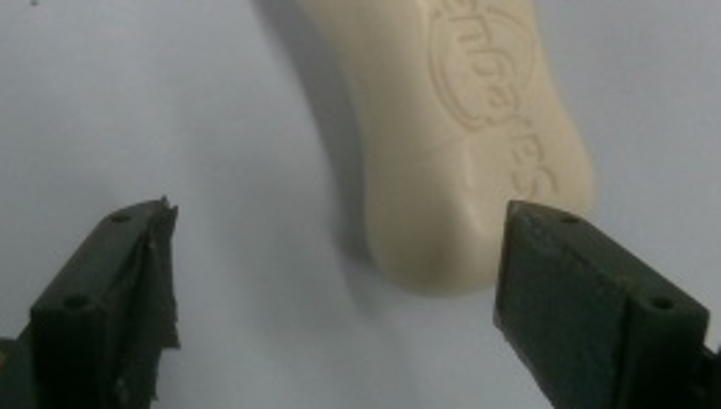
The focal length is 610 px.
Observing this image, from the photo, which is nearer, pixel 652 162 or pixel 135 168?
pixel 135 168

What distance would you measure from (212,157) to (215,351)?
4.8 cm

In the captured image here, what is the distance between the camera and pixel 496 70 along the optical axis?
123 mm

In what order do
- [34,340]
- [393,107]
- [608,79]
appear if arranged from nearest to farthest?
[34,340] → [393,107] → [608,79]

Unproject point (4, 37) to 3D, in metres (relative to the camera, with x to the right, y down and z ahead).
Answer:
(-0.075, -0.035, 0.118)

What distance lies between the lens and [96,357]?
6.4cm

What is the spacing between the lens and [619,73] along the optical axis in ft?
0.55

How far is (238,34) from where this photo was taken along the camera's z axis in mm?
134

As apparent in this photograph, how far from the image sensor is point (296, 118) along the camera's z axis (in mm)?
141

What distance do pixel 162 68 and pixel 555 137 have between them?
85 millimetres

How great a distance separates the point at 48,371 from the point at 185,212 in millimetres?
75

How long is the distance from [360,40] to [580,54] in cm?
7.0

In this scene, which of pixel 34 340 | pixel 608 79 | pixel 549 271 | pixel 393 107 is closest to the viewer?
pixel 34 340

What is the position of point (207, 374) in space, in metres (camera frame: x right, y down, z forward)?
(-0.038, 0.042, 0.145)

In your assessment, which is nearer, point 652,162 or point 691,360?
point 691,360

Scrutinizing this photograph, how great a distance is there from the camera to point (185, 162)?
13.5 centimetres

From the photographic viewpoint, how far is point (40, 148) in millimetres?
124

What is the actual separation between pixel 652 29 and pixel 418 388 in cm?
11.2

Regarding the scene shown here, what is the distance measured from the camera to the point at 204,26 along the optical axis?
0.430 ft

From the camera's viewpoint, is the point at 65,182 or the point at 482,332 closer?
the point at 65,182

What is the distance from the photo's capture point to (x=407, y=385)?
0.16 meters

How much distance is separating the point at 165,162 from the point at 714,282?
0.522ft

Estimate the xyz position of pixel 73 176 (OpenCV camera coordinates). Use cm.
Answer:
(-6.4, -0.6, 12.8)
